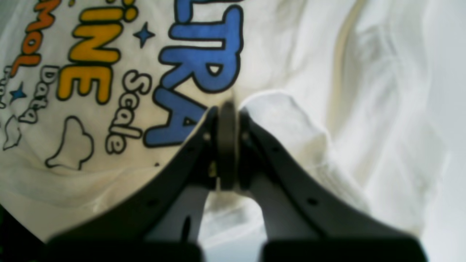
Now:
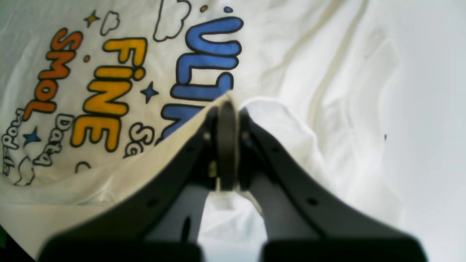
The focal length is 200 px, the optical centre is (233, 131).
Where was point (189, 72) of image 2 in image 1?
[190, 9]
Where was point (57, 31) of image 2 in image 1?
out of view
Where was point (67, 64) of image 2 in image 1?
[52, 12]
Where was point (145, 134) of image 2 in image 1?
[141, 83]
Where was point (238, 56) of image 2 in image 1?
out of view
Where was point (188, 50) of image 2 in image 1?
out of view
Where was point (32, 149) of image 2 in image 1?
[18, 106]
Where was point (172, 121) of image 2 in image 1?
[171, 66]
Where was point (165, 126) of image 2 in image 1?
[164, 73]
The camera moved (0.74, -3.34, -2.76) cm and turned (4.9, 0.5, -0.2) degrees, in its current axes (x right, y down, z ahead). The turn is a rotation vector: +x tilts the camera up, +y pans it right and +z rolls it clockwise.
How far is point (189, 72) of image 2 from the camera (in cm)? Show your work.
Same point in image 1: (190, 9)
Lens distortion: small
Without the rotation = (190, 9) rotated by (-4.9, -0.5, 0.2) degrees = (191, 31)
Disparity in y = 31 - 72 = -41 px
Pixels from centre = 31 - 131 = -100 px
Depth = (focal length * move down - pixels from centre * move ahead) / disparity = (200 * (-3.34) - (-100) * (-2.76)) / (-41) = (-668 - 276) / (-41) = -944 / (-41) = 23.0 cm
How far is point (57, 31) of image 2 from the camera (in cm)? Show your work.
Same point in image 1: out of view, so can't triangulate
Depth: about 30.9 cm
